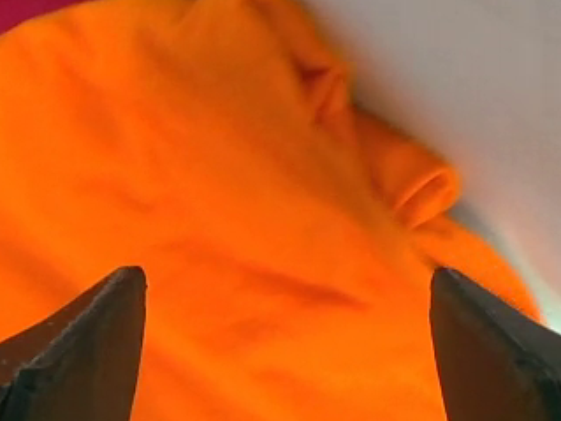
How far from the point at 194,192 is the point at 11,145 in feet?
0.205

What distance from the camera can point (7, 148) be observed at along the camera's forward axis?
226 millimetres

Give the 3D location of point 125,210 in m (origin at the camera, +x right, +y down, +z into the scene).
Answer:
(-0.051, 0.000, 0.227)

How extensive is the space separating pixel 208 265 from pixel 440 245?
0.246 feet

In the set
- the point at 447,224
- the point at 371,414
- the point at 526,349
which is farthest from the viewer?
the point at 371,414

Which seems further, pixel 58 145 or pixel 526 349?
pixel 58 145

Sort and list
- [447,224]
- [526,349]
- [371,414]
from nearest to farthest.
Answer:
[526,349] → [447,224] → [371,414]

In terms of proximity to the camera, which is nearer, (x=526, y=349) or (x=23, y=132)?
(x=526, y=349)

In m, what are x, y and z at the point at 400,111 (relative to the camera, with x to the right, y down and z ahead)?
(0.030, -0.025, 0.172)

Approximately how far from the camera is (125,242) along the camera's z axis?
22.8cm

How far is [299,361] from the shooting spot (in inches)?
8.92

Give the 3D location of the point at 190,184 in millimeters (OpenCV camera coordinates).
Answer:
(-28, -8, 220)

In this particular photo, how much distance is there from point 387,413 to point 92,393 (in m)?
0.142

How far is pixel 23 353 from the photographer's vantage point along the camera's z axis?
9.8 centimetres

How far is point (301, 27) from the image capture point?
0.166 metres

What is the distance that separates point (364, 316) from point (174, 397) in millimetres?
68

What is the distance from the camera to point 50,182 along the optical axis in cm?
22.7

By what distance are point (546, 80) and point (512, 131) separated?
1.01 inches

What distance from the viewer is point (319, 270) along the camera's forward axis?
0.221 m

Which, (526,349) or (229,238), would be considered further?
(229,238)

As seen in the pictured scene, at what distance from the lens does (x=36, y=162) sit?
226mm

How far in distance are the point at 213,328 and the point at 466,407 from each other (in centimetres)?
12.1

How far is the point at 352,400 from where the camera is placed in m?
0.229
